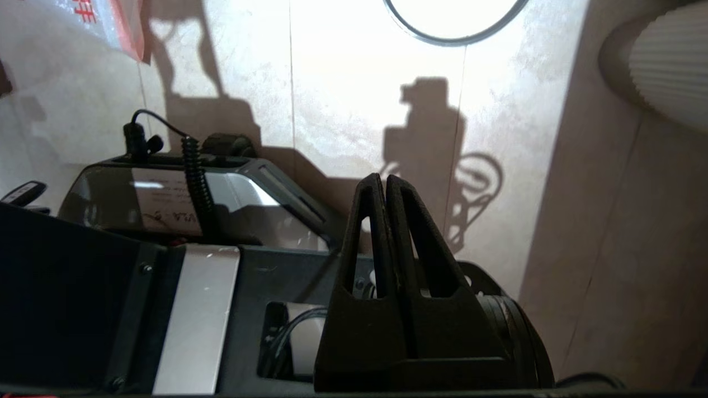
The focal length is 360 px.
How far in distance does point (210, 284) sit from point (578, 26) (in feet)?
2.105

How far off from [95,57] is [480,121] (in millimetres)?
747

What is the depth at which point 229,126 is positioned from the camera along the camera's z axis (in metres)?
0.712

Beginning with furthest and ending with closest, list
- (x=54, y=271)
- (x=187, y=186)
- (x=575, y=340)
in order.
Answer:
1. (x=575, y=340)
2. (x=187, y=186)
3. (x=54, y=271)

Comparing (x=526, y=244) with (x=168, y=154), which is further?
(x=526, y=244)

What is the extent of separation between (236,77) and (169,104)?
6.16 inches

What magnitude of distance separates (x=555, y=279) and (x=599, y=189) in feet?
0.683

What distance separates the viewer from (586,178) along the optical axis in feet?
2.148

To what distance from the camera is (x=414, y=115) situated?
2.144 ft

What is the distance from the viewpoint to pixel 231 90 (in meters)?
0.684

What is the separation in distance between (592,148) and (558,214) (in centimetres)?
13.6

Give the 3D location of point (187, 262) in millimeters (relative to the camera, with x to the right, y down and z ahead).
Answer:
(-145, 54, 311)

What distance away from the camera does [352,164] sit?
2.314 ft

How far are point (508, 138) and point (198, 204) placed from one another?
1.728 ft

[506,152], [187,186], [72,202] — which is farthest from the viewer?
[506,152]

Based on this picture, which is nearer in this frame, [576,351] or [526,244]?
[526,244]

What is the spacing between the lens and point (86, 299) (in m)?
0.278

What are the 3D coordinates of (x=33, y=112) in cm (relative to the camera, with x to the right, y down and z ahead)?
(-68.8, -18.6, 76.5)

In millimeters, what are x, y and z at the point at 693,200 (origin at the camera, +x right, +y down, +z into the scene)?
(620, 4, 645)

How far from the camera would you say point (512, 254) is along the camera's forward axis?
735 mm

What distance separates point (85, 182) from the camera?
505 mm

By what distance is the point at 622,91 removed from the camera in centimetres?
56.0
